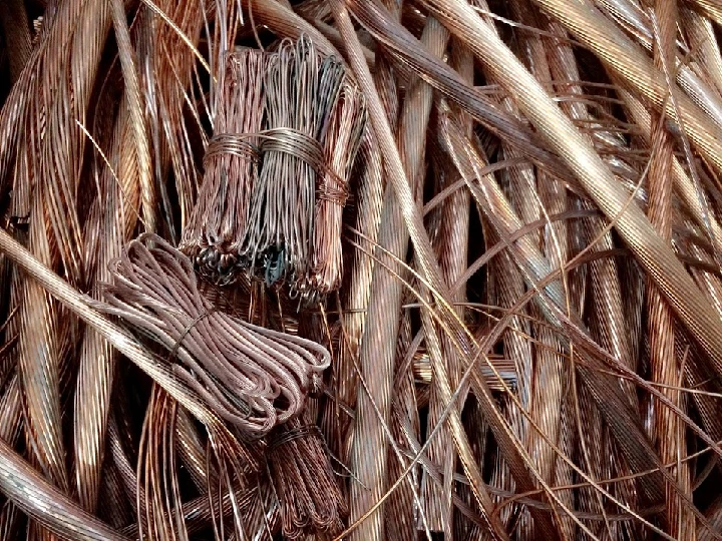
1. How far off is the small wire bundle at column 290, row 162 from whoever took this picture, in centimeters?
The depth is 98.7 cm.
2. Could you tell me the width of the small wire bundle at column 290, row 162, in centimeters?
That'd be about 4.9 cm.
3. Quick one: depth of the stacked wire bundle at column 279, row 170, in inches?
It's 38.6 in away.
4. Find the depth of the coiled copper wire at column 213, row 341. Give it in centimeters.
I'd estimate 94.9 cm.
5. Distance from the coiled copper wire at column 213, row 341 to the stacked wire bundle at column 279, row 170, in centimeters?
Looks like 14.8 cm.
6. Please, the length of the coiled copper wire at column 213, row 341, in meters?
Around 0.187 m long.
